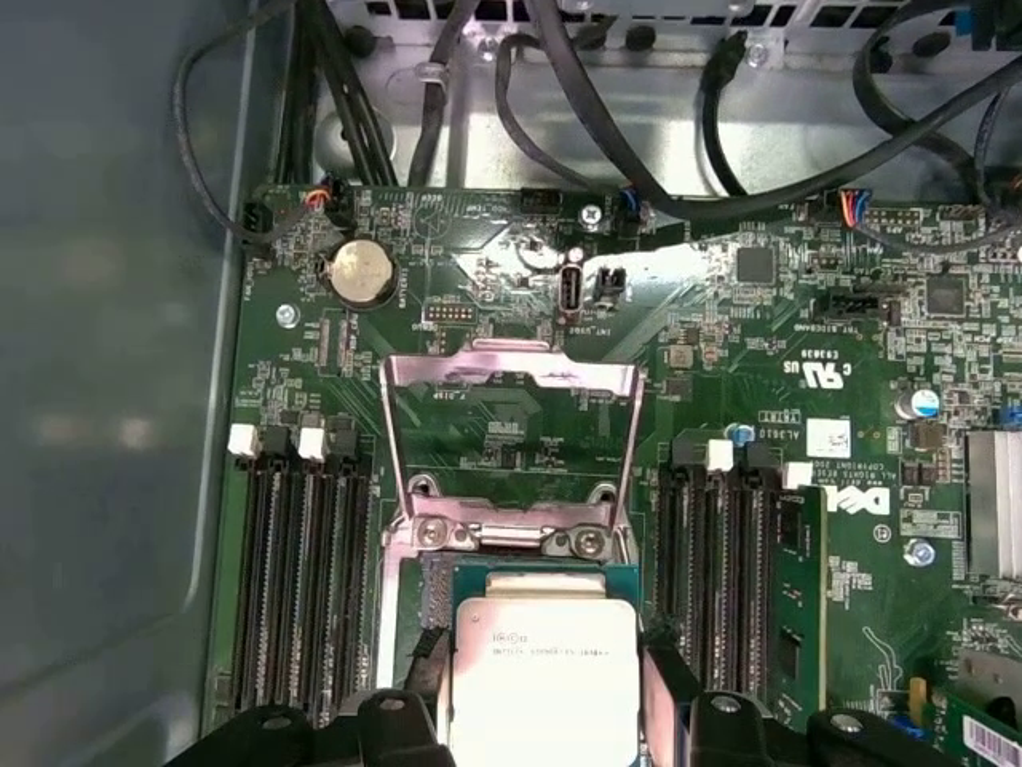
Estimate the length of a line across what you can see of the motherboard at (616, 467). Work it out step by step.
True span ≈ 22.0 cm
Edges: (230, 449), (1004, 487)
Apparent span = √((1004 − 230)² + (487 − 449)²) = 775 px
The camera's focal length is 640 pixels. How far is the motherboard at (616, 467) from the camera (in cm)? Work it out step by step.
Depth = focal length × true span ÷ apparent span = 640 × 22.0 ÷ 775 = 18.2 cm
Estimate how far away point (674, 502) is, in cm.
18.8
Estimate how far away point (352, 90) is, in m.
0.217
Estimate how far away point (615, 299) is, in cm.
19.9
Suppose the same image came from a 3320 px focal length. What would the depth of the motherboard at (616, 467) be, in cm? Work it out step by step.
Depth = focal length × true span ÷ apparent span = 3320 × 22.0 ÷ 775 = 94.2 cm
